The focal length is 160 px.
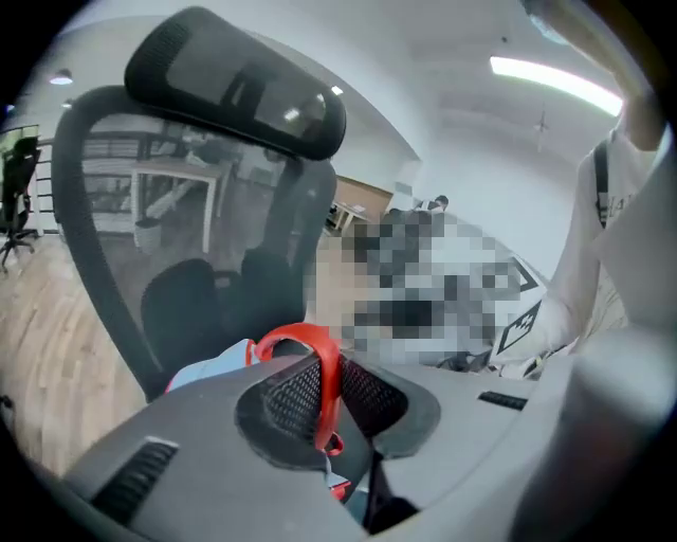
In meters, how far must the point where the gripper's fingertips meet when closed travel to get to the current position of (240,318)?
0.29

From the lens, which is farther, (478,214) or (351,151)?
(351,151)

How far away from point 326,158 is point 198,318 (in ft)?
1.30

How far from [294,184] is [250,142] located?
0.12 metres

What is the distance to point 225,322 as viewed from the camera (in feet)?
0.90

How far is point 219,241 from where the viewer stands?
0.23 m

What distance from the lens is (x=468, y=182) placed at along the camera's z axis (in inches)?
74.59

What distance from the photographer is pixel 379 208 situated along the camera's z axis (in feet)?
10.63

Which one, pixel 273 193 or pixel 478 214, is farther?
pixel 478 214

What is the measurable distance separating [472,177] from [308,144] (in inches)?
116.36

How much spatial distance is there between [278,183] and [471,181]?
2.99 m

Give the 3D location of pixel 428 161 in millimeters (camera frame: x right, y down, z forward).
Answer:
(1640, -1947, 2266)

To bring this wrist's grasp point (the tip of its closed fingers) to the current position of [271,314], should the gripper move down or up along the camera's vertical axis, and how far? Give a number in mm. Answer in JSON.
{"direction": "down", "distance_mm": 54}

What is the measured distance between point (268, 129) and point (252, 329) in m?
0.41

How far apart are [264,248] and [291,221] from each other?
0.273 feet

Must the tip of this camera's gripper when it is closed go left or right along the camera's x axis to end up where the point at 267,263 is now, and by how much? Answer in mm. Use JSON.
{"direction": "left", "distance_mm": 154}

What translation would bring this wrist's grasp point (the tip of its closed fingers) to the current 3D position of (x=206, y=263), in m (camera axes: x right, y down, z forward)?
(-0.219, -0.067, 0.109)

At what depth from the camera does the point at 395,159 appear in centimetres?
289.6

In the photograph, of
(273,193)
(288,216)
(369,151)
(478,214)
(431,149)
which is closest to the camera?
(273,193)

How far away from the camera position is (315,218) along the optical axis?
0.38m

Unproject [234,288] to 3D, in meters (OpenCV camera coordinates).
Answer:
(-0.195, 0.033, 0.275)

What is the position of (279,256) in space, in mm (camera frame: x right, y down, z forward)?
(-126, -32, 343)

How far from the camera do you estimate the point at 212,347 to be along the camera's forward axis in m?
0.25

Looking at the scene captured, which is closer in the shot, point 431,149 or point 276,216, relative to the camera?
point 276,216

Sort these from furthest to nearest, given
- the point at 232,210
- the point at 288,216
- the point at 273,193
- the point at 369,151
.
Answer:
the point at 369,151, the point at 288,216, the point at 273,193, the point at 232,210

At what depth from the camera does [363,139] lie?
11.432 feet

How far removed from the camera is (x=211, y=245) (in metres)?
0.22
